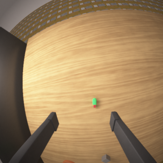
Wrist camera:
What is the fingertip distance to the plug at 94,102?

18.6 cm.

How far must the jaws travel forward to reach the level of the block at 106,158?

3.7 cm.

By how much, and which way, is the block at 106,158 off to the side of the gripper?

Right by 7.8 cm.

